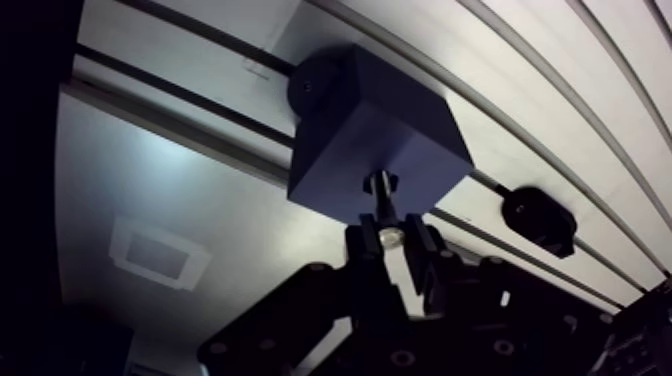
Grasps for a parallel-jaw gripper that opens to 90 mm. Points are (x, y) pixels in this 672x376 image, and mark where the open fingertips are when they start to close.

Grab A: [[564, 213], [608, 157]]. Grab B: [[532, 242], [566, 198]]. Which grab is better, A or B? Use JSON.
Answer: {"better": "B", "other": "misses"}

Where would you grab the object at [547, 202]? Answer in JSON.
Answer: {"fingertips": [[533, 246], [576, 198]]}

